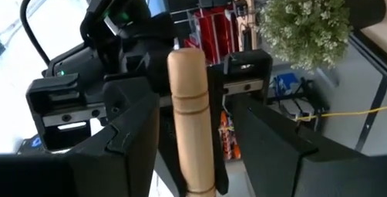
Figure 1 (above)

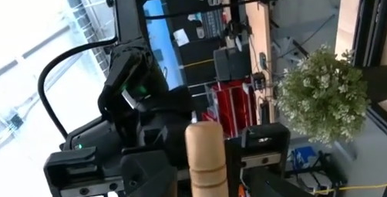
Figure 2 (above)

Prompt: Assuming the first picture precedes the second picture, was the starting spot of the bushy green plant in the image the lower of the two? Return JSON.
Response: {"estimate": "no"}

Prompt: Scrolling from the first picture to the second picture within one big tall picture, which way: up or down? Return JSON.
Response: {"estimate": "up"}

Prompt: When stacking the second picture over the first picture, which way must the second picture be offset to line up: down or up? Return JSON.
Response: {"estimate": "up"}

